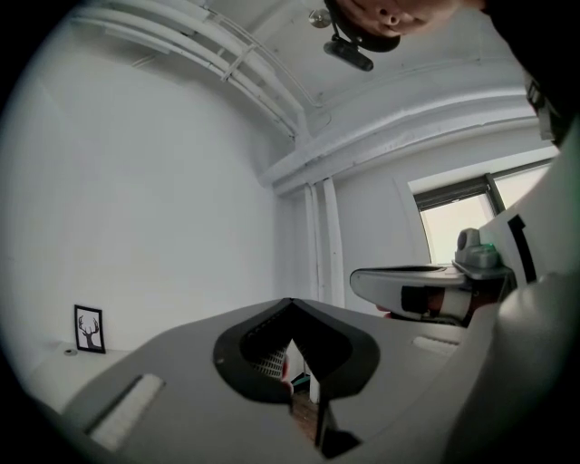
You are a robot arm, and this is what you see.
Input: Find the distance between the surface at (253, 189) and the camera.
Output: Roughly 119.6 centimeters
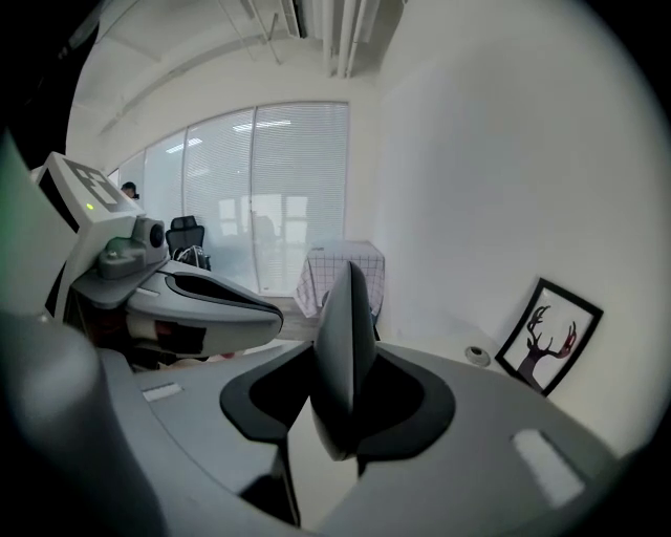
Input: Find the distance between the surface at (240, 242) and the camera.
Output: Roughly 190.0 centimeters
